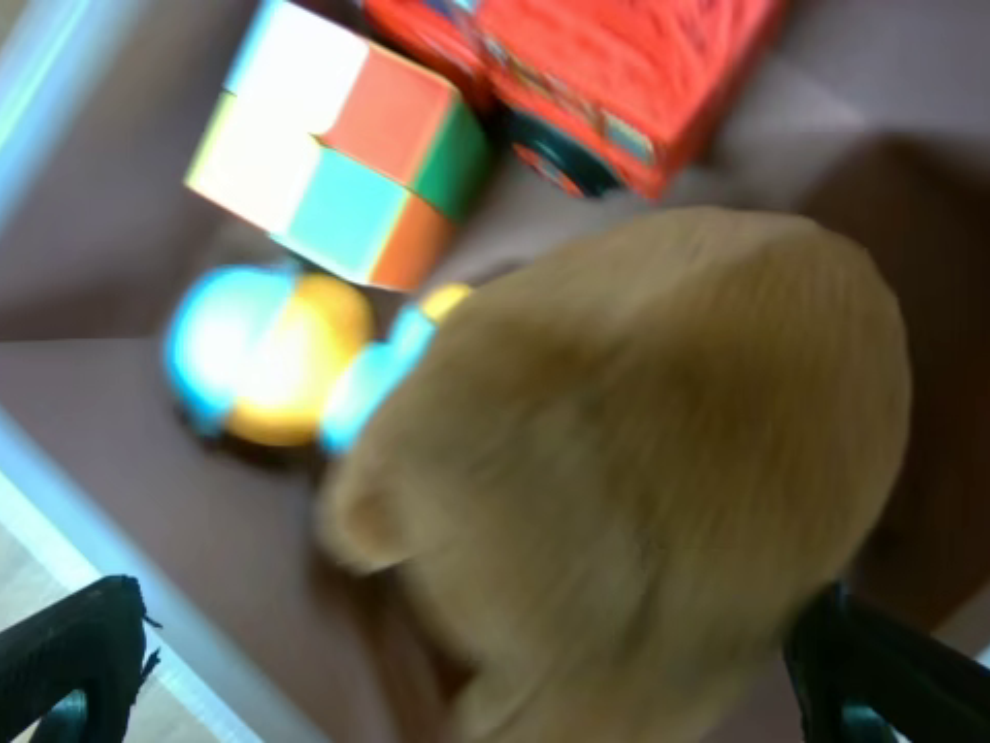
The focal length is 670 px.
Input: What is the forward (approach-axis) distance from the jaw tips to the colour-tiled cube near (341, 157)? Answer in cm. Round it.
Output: approximately 9 centimetres
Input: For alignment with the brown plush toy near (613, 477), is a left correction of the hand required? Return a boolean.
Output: false
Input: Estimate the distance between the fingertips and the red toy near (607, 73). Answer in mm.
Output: approximately 99 millimetres
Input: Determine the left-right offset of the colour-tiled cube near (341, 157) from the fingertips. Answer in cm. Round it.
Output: 3 centimetres to the left
